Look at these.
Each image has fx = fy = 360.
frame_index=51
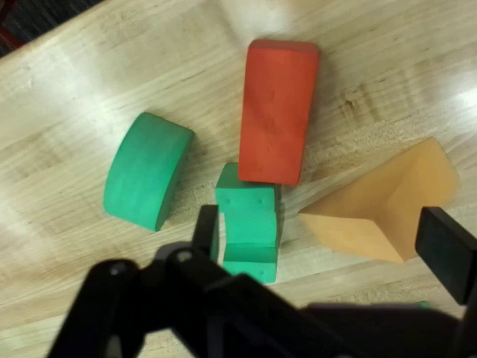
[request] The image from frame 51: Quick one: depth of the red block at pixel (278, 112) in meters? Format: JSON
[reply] {"result_m": 0.194}
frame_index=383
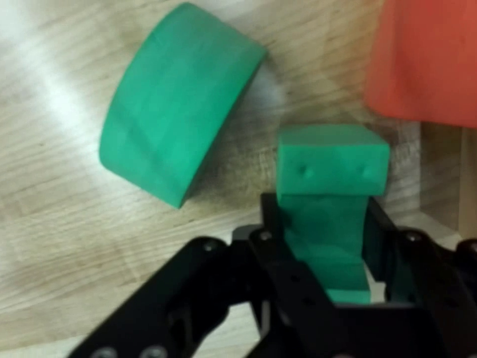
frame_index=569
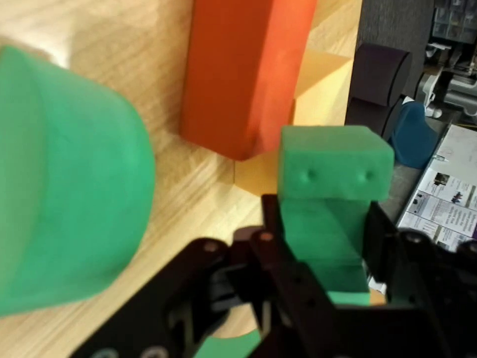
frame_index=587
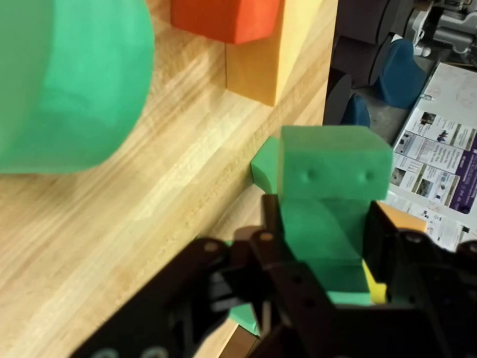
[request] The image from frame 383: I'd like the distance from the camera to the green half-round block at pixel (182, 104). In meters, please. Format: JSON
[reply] {"result_m": 0.120}
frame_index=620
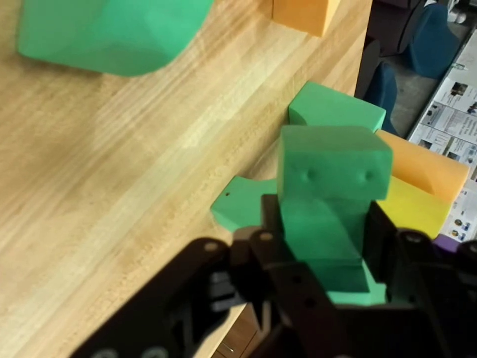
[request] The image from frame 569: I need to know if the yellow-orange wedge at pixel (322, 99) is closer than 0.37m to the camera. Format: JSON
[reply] {"result": true}
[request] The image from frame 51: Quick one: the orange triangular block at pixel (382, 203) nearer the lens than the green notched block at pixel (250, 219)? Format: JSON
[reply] {"result": true}
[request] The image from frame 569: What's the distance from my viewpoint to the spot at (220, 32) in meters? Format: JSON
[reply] {"result_m": 0.147}
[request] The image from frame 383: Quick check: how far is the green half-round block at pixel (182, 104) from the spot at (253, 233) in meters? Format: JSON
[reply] {"result_m": 0.049}
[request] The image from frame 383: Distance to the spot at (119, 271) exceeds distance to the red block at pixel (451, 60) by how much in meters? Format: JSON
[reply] {"result_m": 0.089}
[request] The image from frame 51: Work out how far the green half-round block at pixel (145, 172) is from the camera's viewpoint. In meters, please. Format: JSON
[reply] {"result_m": 0.227}
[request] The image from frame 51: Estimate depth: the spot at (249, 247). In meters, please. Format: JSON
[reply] {"result_m": 0.253}
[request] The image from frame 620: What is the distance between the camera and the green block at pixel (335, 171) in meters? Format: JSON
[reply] {"result_m": 0.139}
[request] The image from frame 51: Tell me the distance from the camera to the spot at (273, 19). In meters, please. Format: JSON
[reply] {"result_m": 0.212}
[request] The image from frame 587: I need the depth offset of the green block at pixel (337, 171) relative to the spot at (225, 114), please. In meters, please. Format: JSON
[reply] {"result_m": -0.113}
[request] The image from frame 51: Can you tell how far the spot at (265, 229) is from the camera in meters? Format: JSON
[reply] {"result_m": 0.248}
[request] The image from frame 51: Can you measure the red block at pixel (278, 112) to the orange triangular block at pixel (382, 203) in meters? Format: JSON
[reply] {"result_m": 0.080}
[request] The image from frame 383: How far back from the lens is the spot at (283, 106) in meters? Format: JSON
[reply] {"result_m": 0.159}
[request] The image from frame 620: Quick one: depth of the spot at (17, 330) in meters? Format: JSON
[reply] {"result_m": 0.175}
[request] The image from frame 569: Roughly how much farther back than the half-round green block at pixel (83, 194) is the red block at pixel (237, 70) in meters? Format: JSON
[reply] {"result_m": 0.049}
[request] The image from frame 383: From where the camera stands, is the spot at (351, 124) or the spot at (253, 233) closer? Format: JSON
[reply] {"result": "spot at (253, 233)"}
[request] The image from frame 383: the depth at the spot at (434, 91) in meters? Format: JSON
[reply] {"result_m": 0.113}
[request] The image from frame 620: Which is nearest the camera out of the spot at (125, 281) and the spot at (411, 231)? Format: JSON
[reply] {"result": "spot at (411, 231)"}
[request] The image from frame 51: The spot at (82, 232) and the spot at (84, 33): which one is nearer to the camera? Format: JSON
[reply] {"result": "spot at (84, 33)"}
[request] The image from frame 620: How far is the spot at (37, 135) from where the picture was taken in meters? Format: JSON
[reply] {"result_m": 0.139}
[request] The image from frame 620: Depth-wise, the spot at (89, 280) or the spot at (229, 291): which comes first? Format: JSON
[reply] {"result": "spot at (229, 291)"}
